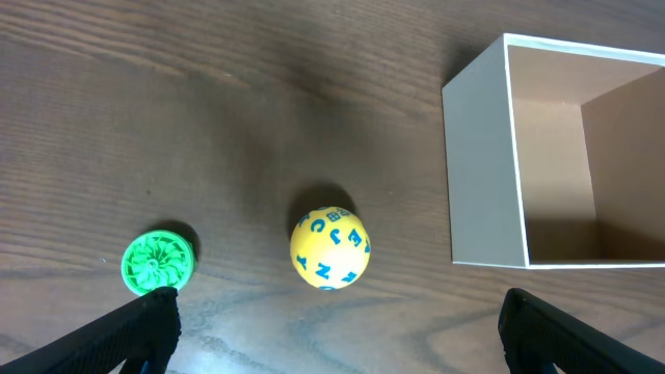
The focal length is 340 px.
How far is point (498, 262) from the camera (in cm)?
26.7
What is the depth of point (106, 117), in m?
0.29
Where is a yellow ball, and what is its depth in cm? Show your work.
Pixel: (328, 238)
Edges: (329, 207), (329, 289)
Size in pixels = 289 − 207 = 82 px
Real size ≈ 6.3 cm
Distance = focal length × real size / size in pixels = 340 × 6.3 / 82 = 26.1 cm
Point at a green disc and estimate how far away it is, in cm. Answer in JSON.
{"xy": [158, 264], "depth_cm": 25.6}
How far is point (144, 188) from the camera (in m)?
0.29
